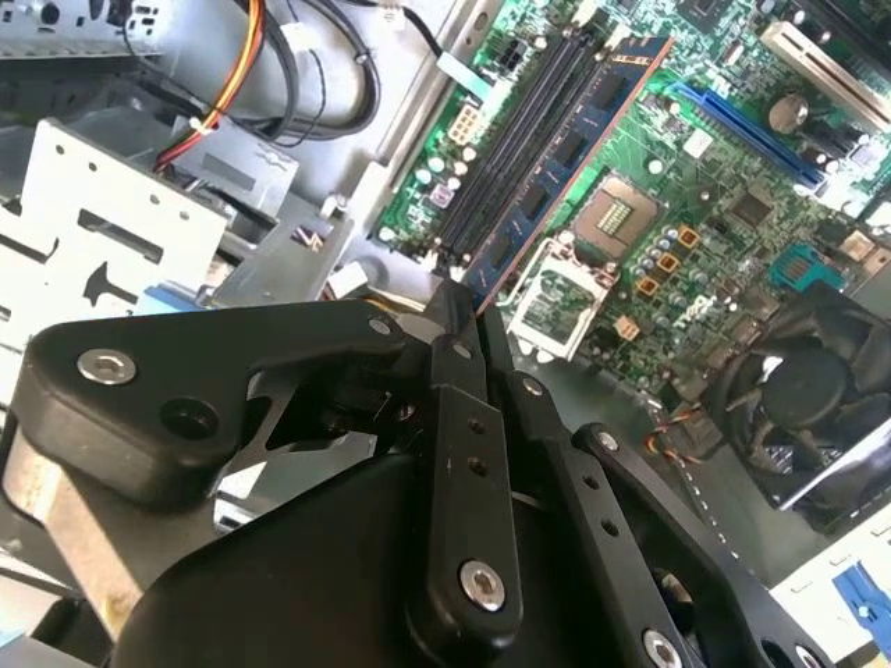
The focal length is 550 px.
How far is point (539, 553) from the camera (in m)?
0.080
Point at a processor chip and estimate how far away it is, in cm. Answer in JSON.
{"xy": [614, 219], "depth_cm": 33.0}
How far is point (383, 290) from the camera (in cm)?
36.3
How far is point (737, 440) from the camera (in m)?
0.293
